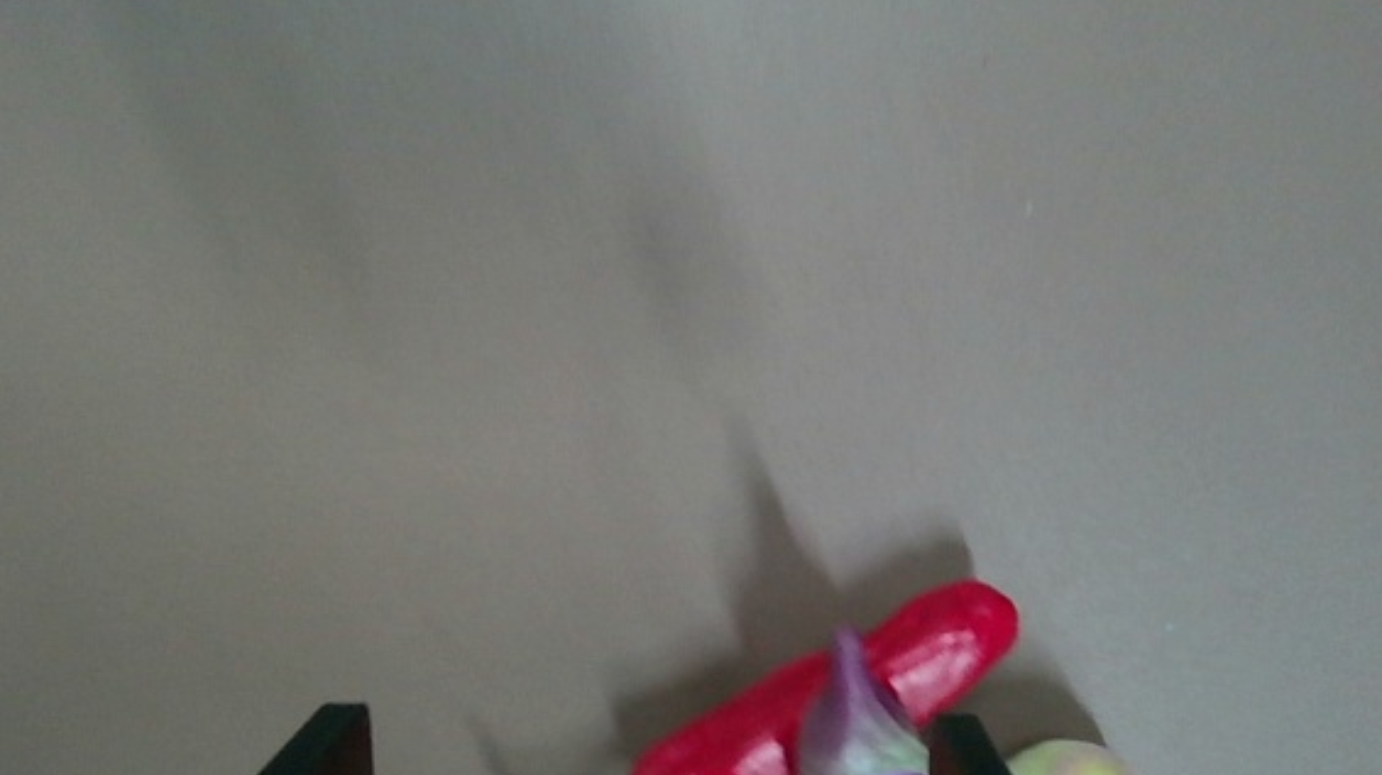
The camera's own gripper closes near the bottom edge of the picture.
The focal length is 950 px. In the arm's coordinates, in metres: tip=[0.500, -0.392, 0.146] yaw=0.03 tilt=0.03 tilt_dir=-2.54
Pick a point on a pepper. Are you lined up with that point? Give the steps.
Pepper: pixel (735, 768)
Going straight down, the gripper lands at: (694, 547)
Offset right in the image ~ 0.012 m
Offset up in the image ~ -0.057 m
Image right, in the arm's axes = (cos(yaw), sin(yaw)) = (cos(0.03), sin(0.03)) = (1.000, 0.030)
Image up, in the arm's axes = (-sin(yaw), cos(yaw)) = (-0.030, 1.000)
Move = offset right * image right + offset up * image up = 0.012 * (1.000, 0.030) + (-0.057) * (-0.030, 1.000) = (0.014, -0.057) m
New position = tip + move = (0.500, -0.392) + (0.014, -0.057) = (0.514, -0.449) m
Length of the move = sqrt(0.014**2 + (-0.057)**2) = 0.059 m
Lined up (within 0.02 m)? 0.059 >= 0.02, so no
